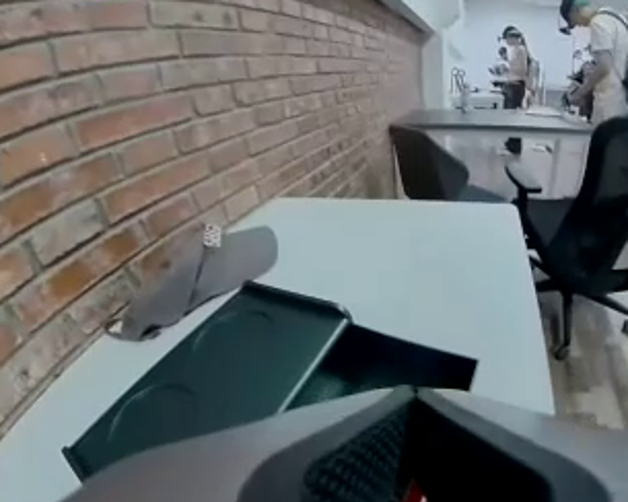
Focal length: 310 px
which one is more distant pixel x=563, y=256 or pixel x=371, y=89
Of pixel x=563, y=256 and pixel x=371, y=89, the one sitting further away is pixel x=371, y=89.

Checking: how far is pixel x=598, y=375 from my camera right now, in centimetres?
The estimated depth of pixel x=598, y=375 from the camera is 81.8 centimeters.

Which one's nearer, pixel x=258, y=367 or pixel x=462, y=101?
Measured from the camera, the closer of pixel x=258, y=367 and pixel x=462, y=101 is pixel x=258, y=367.

